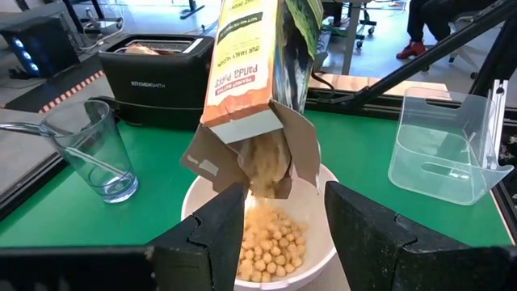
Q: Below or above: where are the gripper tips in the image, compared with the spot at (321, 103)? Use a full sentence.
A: In the image, the gripper tips are below the spot at (321, 103).
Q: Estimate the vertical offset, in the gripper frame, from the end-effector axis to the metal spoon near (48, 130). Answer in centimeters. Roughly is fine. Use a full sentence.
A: For the arm to point straight at the metal spoon near (48, 130), its up/down shift in the end effector's frame is 3 cm down.
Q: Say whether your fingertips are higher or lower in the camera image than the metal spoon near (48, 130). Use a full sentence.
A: The fingertips are lower in the camera image.
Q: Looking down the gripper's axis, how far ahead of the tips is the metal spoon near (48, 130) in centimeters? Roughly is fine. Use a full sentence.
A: Projected onto the approach axis, the distance from the fingertips to the metal spoon near (48, 130) comes to 21 cm.
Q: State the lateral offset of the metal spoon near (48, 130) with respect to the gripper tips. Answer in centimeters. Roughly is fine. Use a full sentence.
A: Seen from the wrist camera, the metal spoon near (48, 130) is offset from the fingertips by 27 cm to the left.
